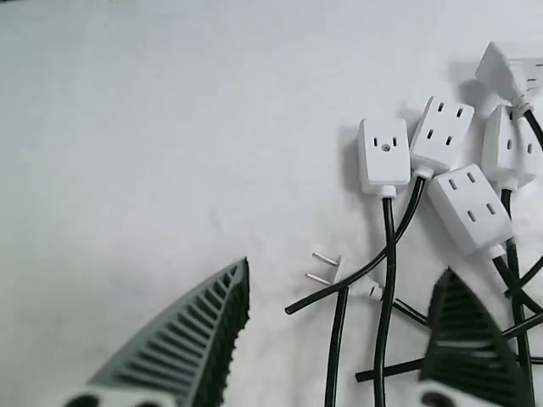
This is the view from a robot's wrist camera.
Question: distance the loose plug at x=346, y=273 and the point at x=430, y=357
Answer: 12.8cm

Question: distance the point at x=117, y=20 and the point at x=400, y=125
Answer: 20.9cm

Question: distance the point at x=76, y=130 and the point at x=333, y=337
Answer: 20.2cm

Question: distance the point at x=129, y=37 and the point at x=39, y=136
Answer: 9.1cm

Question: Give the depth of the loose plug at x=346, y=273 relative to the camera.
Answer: 21.1cm

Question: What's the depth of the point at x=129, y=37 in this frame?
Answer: 27.2cm

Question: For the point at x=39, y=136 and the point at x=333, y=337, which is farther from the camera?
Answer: The point at x=39, y=136

